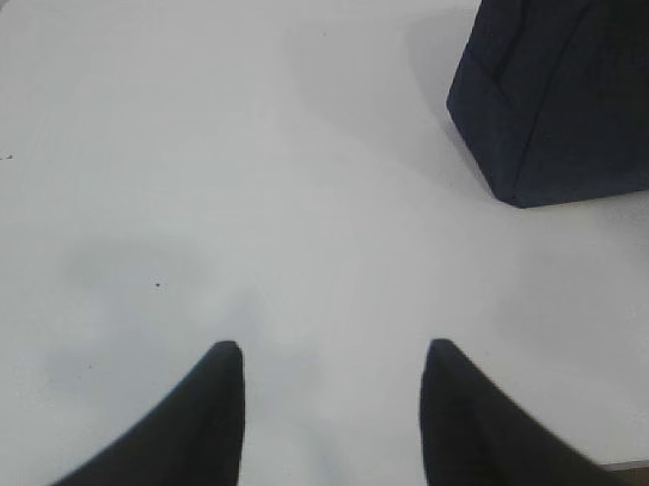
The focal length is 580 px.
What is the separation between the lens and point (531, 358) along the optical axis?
1.073 feet

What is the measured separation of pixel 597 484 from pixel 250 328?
0.913 ft

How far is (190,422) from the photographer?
87mm

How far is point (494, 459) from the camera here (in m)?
0.08

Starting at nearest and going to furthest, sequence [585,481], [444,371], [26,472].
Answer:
[585,481]
[444,371]
[26,472]

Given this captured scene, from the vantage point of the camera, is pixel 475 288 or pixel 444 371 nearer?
pixel 444 371

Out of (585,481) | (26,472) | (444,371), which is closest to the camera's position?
(585,481)

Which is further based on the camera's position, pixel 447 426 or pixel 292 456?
pixel 292 456

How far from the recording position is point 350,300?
1.143 feet

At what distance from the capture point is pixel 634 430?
1.004ft

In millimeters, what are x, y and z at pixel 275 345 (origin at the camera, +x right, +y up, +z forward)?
(-28, -58, 332)

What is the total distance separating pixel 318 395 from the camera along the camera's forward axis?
1.035 ft

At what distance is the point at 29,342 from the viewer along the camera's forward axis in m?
0.33

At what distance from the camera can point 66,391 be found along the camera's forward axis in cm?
31.9

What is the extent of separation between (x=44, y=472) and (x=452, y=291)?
0.781 ft

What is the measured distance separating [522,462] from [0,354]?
0.33 meters

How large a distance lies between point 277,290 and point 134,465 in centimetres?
27.7

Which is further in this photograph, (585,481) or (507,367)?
(507,367)

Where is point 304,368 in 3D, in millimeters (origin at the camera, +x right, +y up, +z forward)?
(-11, -69, 324)

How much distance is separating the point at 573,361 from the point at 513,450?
0.27 m

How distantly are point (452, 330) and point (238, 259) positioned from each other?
0.14 metres

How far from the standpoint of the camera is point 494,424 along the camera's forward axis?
86 millimetres

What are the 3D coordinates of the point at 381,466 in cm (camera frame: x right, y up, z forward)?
(2.8, -11.0, 29.4)
